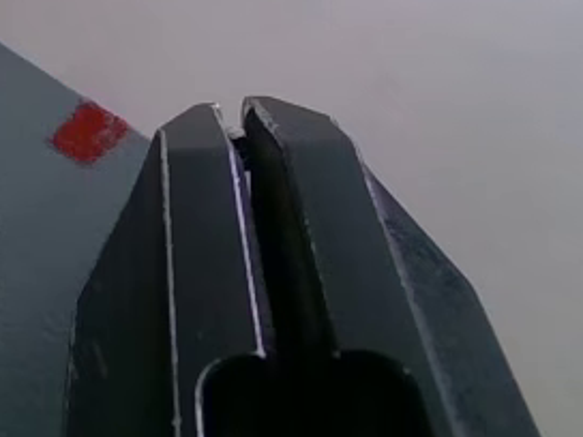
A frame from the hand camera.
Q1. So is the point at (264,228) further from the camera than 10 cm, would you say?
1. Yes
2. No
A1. 2. No

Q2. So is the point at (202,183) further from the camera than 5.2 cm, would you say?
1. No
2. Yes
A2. 2. Yes

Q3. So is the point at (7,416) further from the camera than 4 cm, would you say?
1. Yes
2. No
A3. 1. Yes

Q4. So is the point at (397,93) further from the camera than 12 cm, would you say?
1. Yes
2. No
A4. 1. Yes

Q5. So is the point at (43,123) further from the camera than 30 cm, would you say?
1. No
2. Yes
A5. 1. No

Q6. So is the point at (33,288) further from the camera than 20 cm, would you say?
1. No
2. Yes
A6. 1. No

